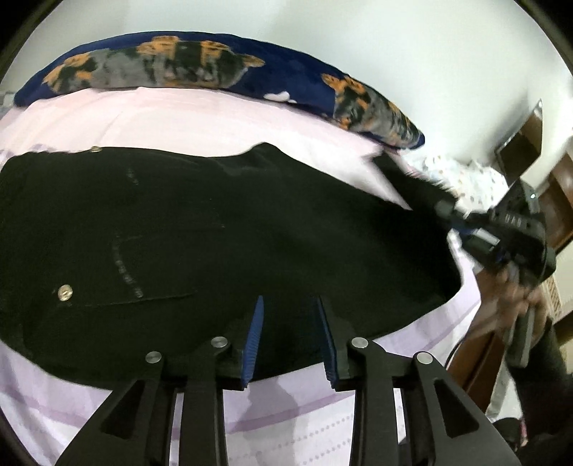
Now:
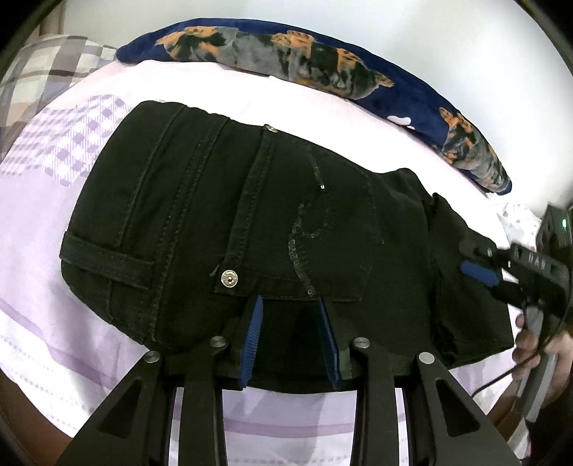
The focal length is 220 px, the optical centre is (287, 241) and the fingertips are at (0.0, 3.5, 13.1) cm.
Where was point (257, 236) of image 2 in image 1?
[85, 251]
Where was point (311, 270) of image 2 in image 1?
[134, 273]
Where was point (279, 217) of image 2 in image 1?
[102, 229]
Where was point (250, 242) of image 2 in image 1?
[80, 258]
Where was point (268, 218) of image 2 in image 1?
[94, 237]
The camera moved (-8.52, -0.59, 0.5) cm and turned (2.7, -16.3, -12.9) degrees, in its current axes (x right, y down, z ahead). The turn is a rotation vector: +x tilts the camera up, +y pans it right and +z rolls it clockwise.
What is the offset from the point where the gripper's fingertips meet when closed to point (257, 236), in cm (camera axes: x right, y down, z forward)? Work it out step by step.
Same point in image 1: (85, 251)
Lens distortion: too large to triangulate
Estimated depth ≈ 12.9 cm
Right of the camera = (x − centre x) × depth / focal length = (257 − 287) × 12.9 / 220 = -1.8 cm
Down from the camera = (y − centre y) × depth / focal length = (236 − 241) × 12.9 / 220 = -0.3 cm
From the fingertips = (right, down, depth) − fingertips = (-1.8, -0.3, 12.9) − (0.0, 3.5, 13.1) = (-1.8, -3.8, -0.2) cm
Would closing now pinch that exact spot? no
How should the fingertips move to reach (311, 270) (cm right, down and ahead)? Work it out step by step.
Same point in image 1: (134, 273)
Lens distortion: too large to triangulate
Estimated depth ≈ 13.9 cm
Right of the camera = (x − centre x) × depth / focal length = (311 − 287) × 13.9 / 220 = 1.5 cm
Down from the camera = (y − centre y) × depth / focal length = (270 − 241) × 13.9 / 220 = 1.8 cm
From the fingertips = (right, down, depth) − fingertips = (1.5, 1.8, 13.9) − (0.0, 3.5, 13.1) = (1.5, -1.7, 0.8) cm
Would closing now pinch that exact spot? maybe
